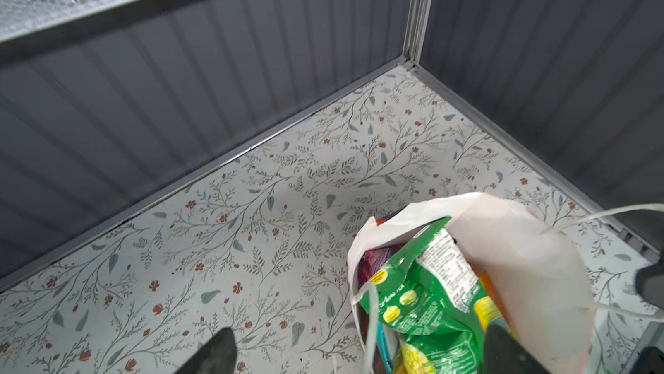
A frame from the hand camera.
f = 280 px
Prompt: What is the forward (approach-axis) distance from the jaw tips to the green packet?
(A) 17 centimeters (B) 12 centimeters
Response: (B) 12 centimeters

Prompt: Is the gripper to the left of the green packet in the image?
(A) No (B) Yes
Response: (B) Yes

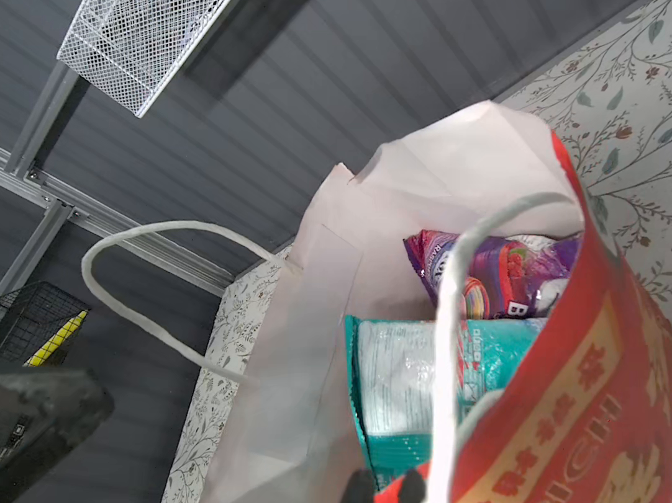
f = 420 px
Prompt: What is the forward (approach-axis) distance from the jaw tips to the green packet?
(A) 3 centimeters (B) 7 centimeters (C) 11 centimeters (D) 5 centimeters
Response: (C) 11 centimeters

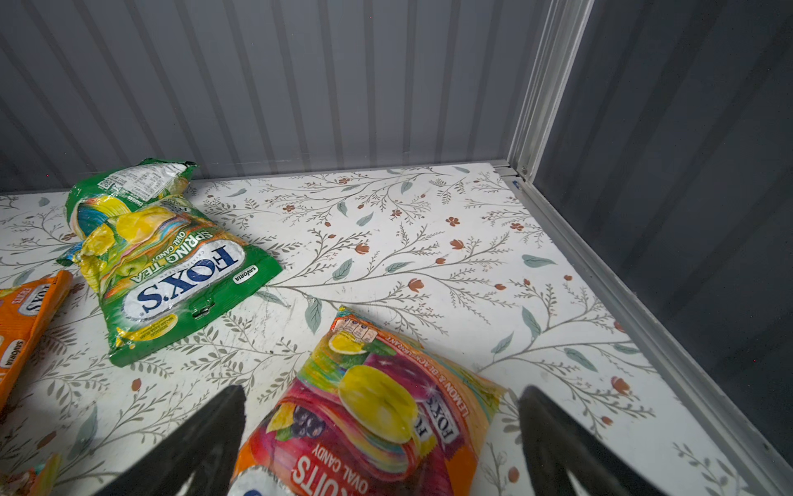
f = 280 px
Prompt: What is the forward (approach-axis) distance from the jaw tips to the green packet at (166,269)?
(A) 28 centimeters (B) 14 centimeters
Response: (B) 14 centimeters

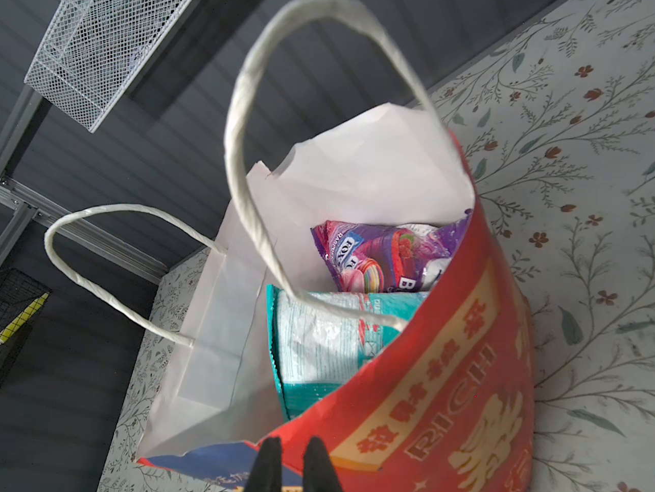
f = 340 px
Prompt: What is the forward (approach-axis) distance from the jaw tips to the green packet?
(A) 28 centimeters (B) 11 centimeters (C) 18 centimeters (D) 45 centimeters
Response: (B) 11 centimeters

